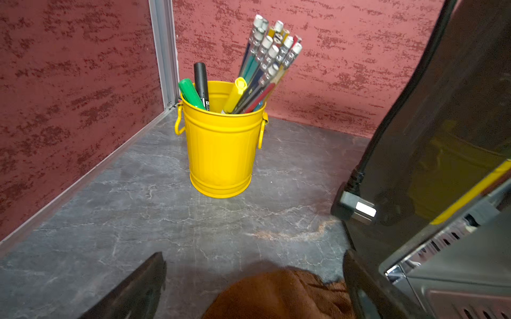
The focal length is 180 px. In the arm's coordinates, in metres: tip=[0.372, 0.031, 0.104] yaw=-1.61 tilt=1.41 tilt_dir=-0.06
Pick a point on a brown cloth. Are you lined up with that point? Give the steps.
Brown cloth: at (283, 294)
Going straight down, the gripper lands at: (239, 307)
Error right in the picture ~ 0.032 m
Error up in the picture ~ 0.006 m
Picture right, in the arm's axes = (cos(yaw), sin(yaw)) = (cos(-1.61), sin(-1.61)) = (-0.039, -0.999)
Picture up, in the arm's axes = (-sin(yaw), cos(yaw)) = (0.999, -0.039)
Move = error right * picture right + error up * picture up = 0.032 * (-0.039, -0.999) + 0.006 * (0.999, -0.039) = (0.005, -0.032) m
New position = tip + move = (0.372, 0.031) + (0.005, -0.032) = (0.377, -0.001) m
Distance to move = sqrt(0.005**2 + (-0.032)**2) = 0.032 m
Lined up (within 0.02 m)? 0.032 >= 0.02, so no
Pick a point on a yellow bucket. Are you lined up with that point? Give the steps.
Yellow bucket: at (224, 137)
Going straight down, the gripper lands at: (239, 307)
Error right in the picture ~ -0.031 m
Error up in the picture ~ 0.115 m
Picture right, in the arm's axes = (cos(yaw), sin(yaw)) = (cos(-1.61), sin(-1.61)) = (-0.039, -0.999)
Picture up, in the arm's axes = (-sin(yaw), cos(yaw)) = (0.999, -0.039)
Move = error right * picture right + error up * picture up = -0.031 * (-0.039, -0.999) + 0.115 * (0.999, -0.039) = (0.116, 0.026) m
New position = tip + move = (0.372, 0.031) + (0.116, 0.026) = (0.488, 0.057) m
Distance to move = sqrt(0.116**2 + 0.026**2) = 0.119 m
Lined up (within 0.02 m)? 0.119 >= 0.02, so no
